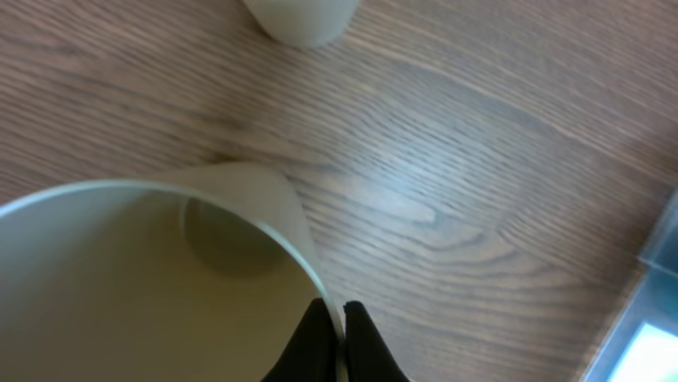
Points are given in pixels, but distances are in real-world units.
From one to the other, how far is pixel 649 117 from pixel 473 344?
21.2 cm

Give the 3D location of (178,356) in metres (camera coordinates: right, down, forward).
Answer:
(-0.065, 0.066, 0.137)

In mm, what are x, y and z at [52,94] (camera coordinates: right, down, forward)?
(-186, -62, 220)

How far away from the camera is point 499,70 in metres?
0.238

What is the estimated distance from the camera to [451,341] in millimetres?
260

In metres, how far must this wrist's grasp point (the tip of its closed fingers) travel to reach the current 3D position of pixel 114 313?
0.096

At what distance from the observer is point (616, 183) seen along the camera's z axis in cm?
25.4

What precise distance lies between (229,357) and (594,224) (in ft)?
0.880

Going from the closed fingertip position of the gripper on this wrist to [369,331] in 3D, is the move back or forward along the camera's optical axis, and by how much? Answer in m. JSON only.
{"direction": "back", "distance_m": 0.022}

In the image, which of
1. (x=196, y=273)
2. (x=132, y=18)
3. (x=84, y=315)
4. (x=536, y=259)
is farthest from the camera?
(x=536, y=259)

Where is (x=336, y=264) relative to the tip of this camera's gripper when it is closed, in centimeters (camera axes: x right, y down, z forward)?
(-0.2, 1.8, 15.1)

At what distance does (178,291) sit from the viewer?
0.171 metres

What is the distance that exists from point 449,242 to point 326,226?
0.090 metres

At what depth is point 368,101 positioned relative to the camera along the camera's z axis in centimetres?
23.4

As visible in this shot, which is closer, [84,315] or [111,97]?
[84,315]

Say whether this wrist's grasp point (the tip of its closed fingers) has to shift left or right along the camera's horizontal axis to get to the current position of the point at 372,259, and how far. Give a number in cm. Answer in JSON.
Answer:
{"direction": "right", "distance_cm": 2.4}

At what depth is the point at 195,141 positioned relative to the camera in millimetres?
229

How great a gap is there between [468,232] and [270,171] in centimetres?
14.8

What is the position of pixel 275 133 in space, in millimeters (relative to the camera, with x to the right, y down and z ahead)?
(-43, -40, 232)

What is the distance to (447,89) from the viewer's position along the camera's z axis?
0.237 metres

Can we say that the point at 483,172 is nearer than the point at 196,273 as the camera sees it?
No

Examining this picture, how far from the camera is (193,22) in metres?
0.220

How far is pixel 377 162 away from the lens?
0.786ft

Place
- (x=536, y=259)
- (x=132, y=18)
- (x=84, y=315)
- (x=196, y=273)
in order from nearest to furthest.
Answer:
(x=84, y=315), (x=196, y=273), (x=132, y=18), (x=536, y=259)

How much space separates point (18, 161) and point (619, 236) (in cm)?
42.9

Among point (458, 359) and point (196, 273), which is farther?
point (458, 359)
